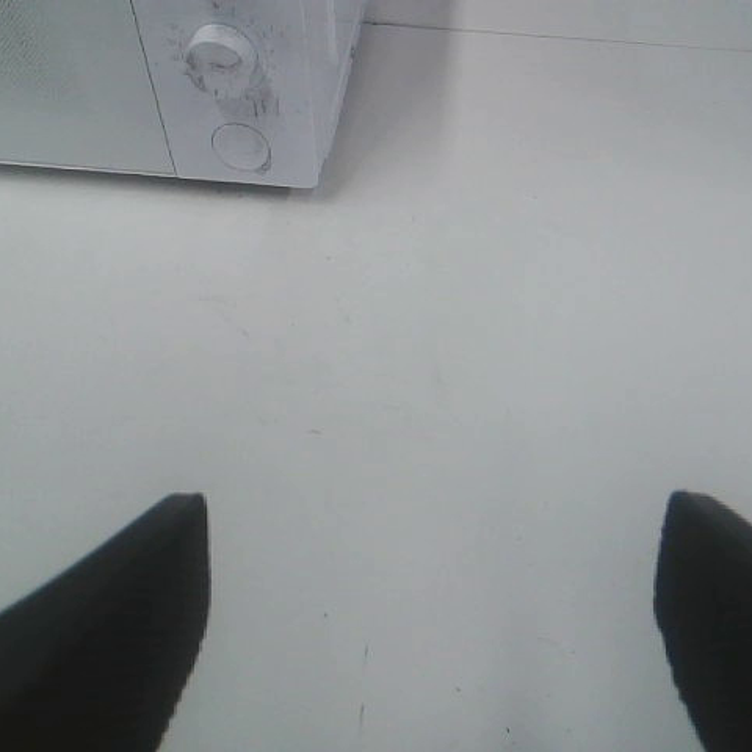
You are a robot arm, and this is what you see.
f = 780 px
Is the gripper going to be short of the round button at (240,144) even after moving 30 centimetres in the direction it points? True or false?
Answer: true
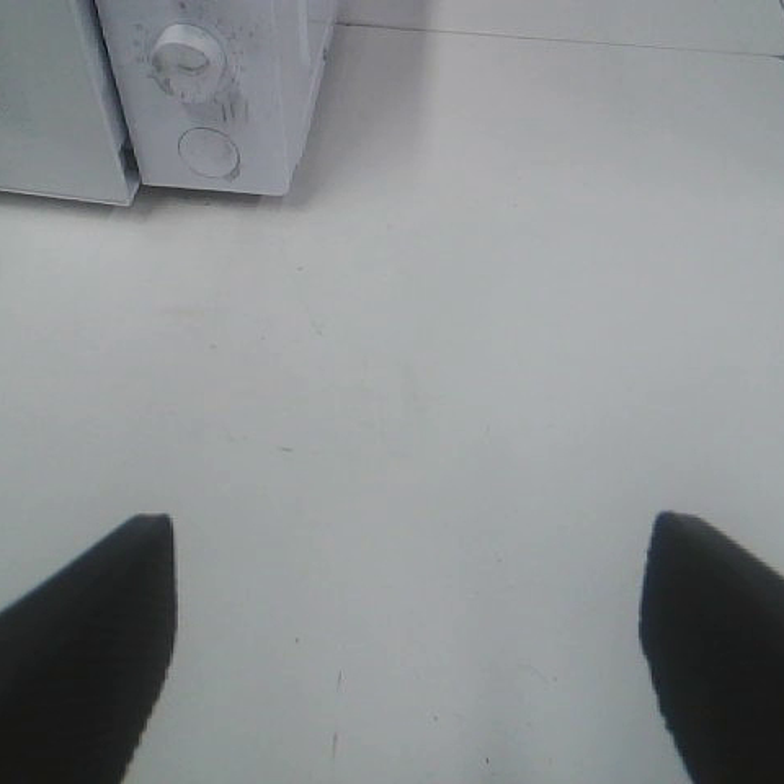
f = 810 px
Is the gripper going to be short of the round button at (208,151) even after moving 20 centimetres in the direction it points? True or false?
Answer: true
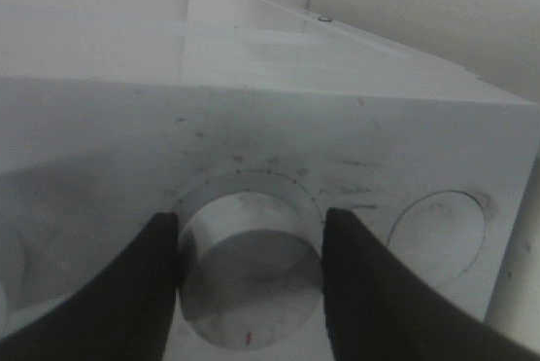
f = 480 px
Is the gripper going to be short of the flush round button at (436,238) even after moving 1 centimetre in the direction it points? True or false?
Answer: true
